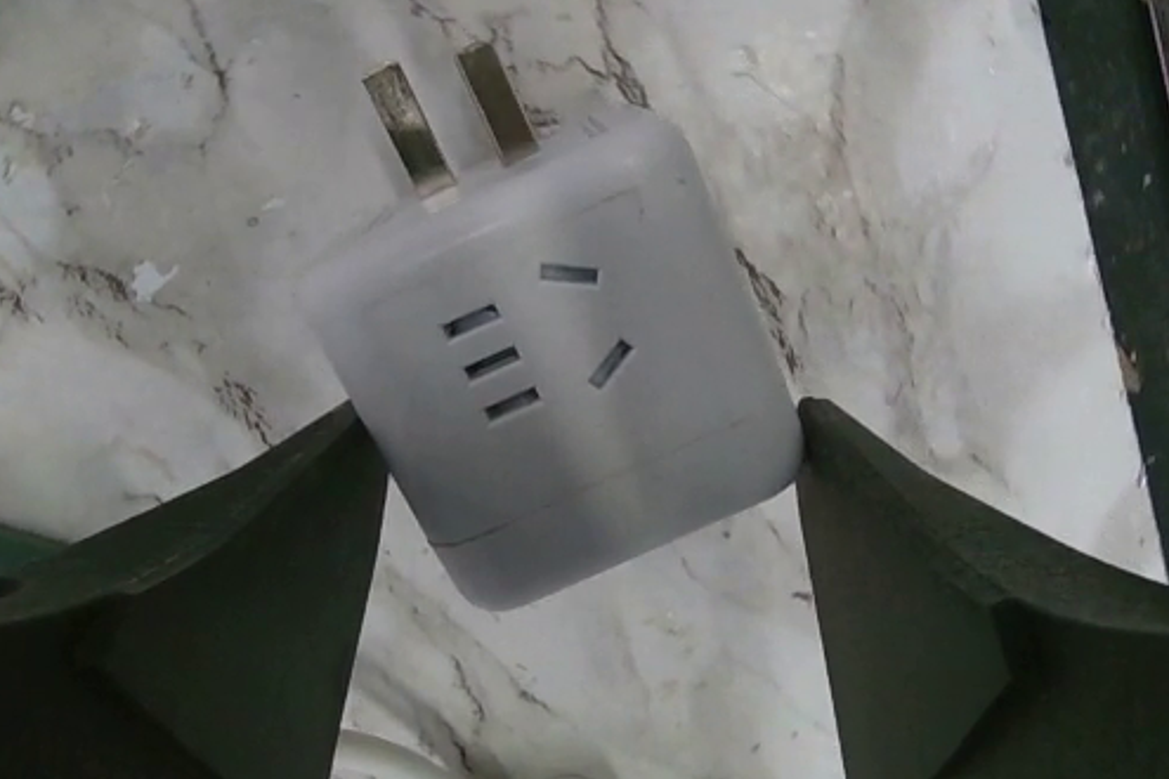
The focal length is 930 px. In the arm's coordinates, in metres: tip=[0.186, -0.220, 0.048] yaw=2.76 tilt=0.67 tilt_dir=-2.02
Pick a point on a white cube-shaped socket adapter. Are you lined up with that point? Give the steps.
White cube-shaped socket adapter: at (544, 338)
Where the gripper would land, going straight down: (591, 421)
Gap right in the picture ≈ -0.007 m
Gap up in the picture ≈ 0.020 m
Picture right, in the arm's axes = (cos(yaw), sin(yaw)) = (cos(2.76), sin(2.76)) = (-0.928, 0.372)
Picture up, in the arm's axes = (-sin(yaw), cos(yaw)) = (-0.372, -0.928)
Move = gap right · picture right + gap up · picture up = -0.007 · (-0.928, 0.372) + 0.020 · (-0.372, -0.928) = (-0.001, -0.021) m
Goal = tip + move = (0.186, -0.220) + (-0.001, -0.021) = (0.185, -0.241) m
Distance to move = √((-0.001)² + (-0.021)²) = 0.021 m
Lined up (within 0.02 m)? 0.021 ≥ 0.02, so no
